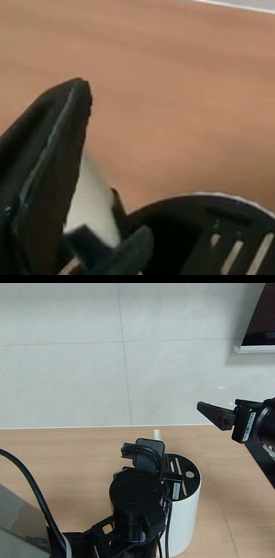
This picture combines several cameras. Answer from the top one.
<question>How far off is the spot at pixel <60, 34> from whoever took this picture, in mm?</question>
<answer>937 mm.</answer>
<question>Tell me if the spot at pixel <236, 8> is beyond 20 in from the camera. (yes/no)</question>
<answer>Yes.</answer>
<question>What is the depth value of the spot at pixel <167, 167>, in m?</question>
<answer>0.64 m.</answer>
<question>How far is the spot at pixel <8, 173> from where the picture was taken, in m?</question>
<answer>0.10 m.</answer>
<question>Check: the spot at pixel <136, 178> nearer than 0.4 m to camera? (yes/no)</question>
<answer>No.</answer>
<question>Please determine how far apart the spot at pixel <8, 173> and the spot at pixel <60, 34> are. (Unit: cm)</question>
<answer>87 cm.</answer>
